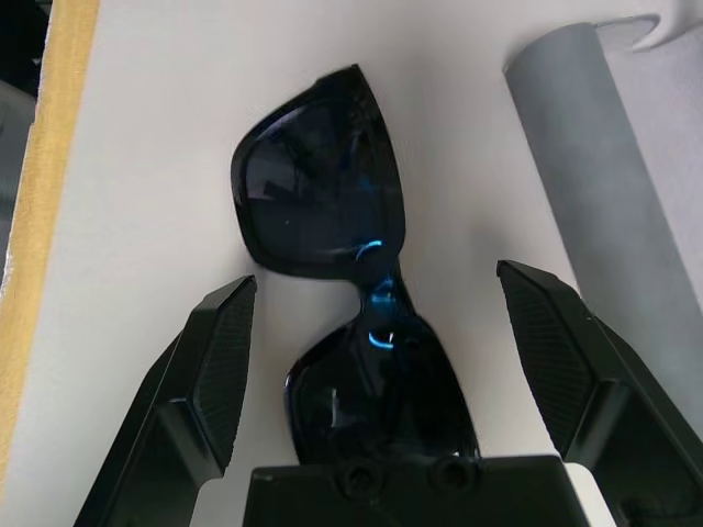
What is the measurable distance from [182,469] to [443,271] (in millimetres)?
100

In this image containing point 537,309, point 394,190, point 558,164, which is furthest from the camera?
point 558,164

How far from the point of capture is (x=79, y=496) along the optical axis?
11.7 cm

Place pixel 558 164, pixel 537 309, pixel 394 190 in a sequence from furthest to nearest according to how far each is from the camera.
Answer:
pixel 558 164 > pixel 394 190 > pixel 537 309

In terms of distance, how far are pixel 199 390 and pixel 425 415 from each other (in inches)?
2.64

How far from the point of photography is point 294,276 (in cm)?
13.6

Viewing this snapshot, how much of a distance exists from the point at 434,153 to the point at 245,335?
9.4 cm

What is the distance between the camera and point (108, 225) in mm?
133

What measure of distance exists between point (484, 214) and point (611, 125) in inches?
1.95

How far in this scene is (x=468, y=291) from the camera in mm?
148

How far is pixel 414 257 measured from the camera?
147mm

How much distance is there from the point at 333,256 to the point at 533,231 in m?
0.077

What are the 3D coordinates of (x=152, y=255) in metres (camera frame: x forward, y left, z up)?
(0.134, 0.060, 0.003)

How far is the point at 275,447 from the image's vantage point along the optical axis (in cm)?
12.8

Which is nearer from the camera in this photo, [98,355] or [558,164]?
[98,355]

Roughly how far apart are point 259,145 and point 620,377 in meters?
0.116

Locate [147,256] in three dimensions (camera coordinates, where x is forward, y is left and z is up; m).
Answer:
(0.133, 0.061, 0.002)

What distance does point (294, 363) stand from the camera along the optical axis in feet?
0.433

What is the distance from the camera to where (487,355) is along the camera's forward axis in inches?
5.68

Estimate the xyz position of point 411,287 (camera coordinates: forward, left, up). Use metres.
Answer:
(0.145, -0.022, -0.008)

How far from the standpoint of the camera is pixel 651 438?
69 mm

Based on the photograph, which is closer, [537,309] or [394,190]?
[537,309]

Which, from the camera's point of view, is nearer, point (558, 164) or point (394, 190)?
point (394, 190)
